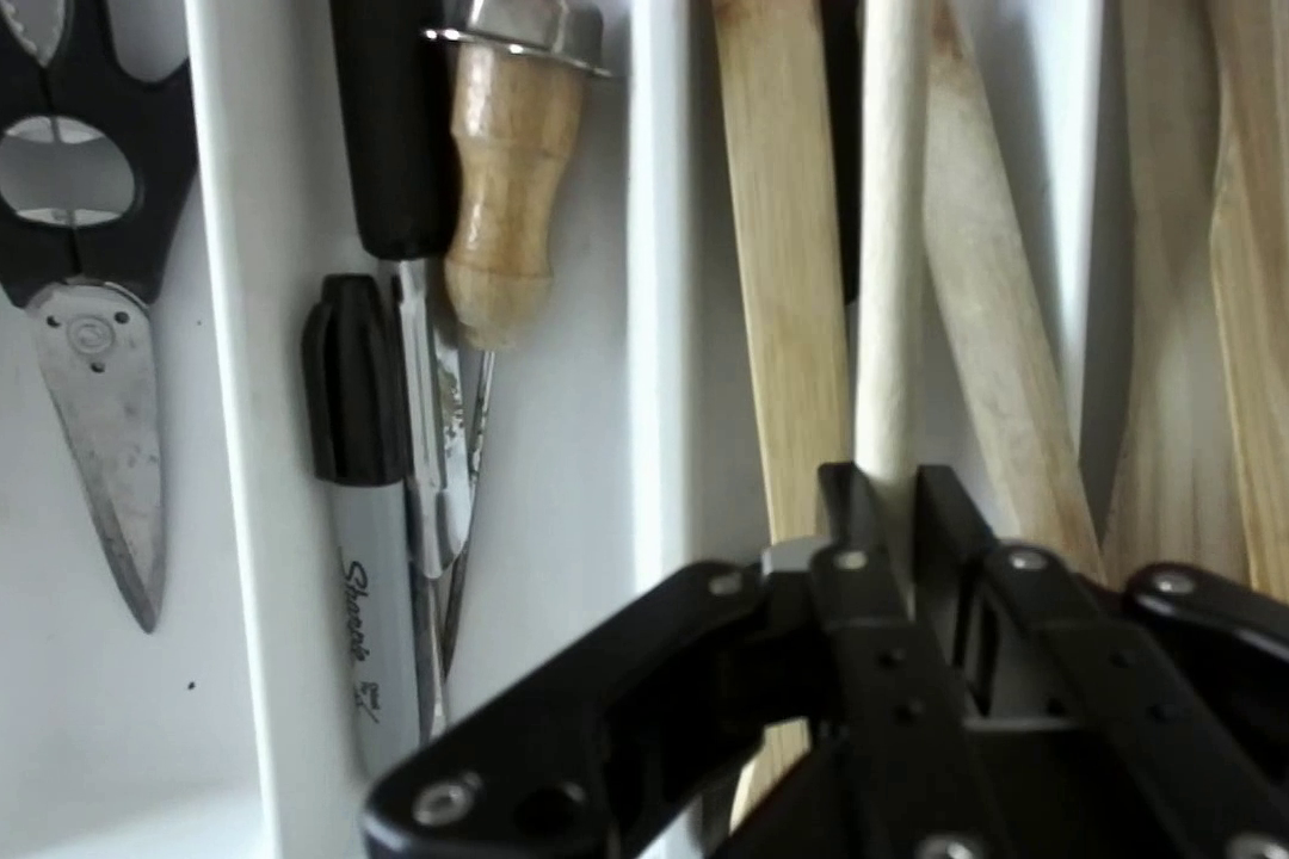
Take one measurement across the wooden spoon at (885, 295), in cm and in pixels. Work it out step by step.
Real size ~ 1.2 cm
Edges: (858, 295), (920, 296)
Size in the image = sqrt((920 - 858)**2 + (296 - 295)**2) = 62 px
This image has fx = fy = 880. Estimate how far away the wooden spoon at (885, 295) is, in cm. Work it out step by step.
Depth = focal length * real size / size in the image = 880 * 1.2 / 62 = 17.0 cm
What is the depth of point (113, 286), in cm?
21.9
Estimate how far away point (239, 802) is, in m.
0.237
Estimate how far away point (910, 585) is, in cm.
16.4
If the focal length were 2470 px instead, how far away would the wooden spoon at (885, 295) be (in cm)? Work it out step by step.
Depth = focal length * real size / size in the image = 2470 * 1.2 / 62 = 47.8 cm
